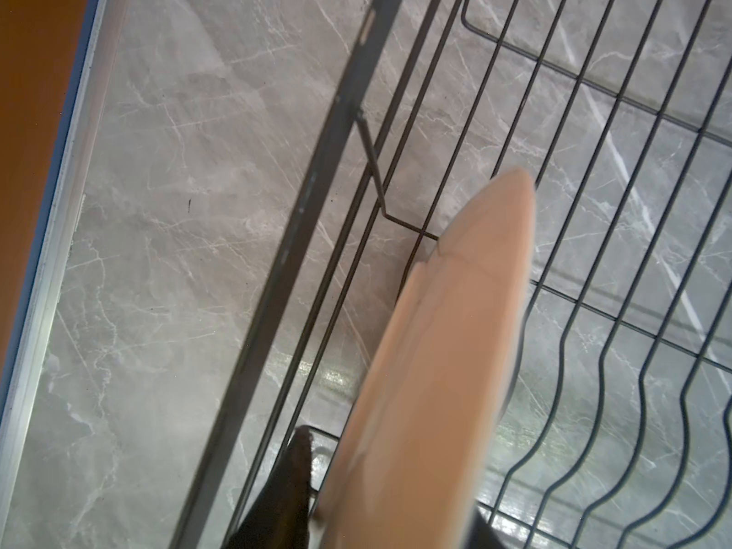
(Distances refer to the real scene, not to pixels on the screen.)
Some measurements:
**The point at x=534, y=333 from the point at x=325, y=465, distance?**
16.9 cm

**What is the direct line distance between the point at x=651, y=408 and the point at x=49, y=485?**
43.2 cm

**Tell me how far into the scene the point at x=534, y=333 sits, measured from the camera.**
21.0 cm

